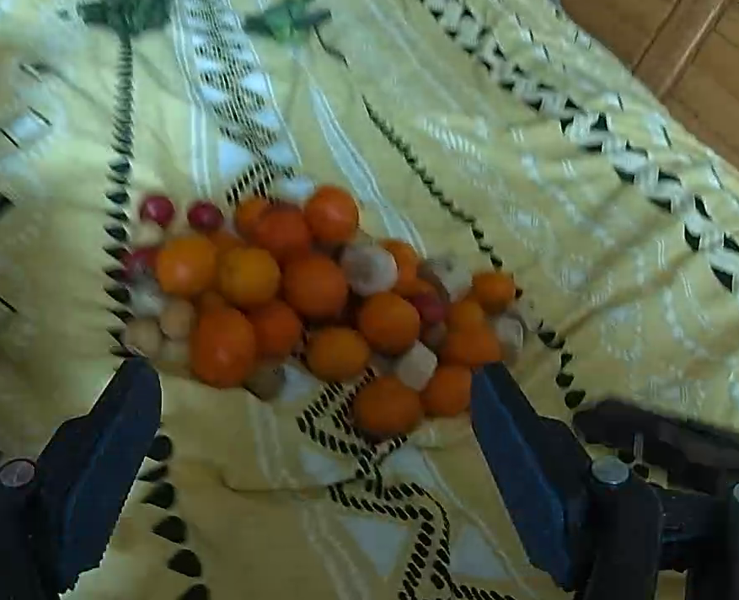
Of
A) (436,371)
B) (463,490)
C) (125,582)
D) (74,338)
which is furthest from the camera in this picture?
(436,371)

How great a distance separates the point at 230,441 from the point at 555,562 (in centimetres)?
22.8

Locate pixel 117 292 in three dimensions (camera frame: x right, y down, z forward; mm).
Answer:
(-159, -2, 301)

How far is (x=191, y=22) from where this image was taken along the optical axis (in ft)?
2.084

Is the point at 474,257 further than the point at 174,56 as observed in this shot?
No

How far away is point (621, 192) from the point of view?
2.074 ft

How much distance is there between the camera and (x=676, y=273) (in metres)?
0.524

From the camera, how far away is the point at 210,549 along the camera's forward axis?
0.719 feet

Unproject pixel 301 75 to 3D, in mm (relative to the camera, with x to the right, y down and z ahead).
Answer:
(-83, -282, 605)

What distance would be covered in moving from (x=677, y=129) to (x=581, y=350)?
0.572 metres

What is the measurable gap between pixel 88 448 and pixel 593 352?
42.4 cm

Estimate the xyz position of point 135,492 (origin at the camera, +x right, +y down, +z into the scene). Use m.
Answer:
(-0.110, 0.097, 0.222)

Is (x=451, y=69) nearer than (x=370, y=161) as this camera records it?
No

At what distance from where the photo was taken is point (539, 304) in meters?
0.452

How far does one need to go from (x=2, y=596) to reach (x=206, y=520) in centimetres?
20.0

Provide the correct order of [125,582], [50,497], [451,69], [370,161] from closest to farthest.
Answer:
[50,497]
[125,582]
[370,161]
[451,69]

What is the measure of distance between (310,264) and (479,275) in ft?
0.540

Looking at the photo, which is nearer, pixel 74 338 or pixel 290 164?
pixel 74 338

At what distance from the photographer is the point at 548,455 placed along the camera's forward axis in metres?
0.082

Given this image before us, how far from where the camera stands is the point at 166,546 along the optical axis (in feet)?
0.686

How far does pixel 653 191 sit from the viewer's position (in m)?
0.628

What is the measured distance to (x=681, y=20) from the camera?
884mm

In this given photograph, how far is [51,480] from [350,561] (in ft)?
0.661
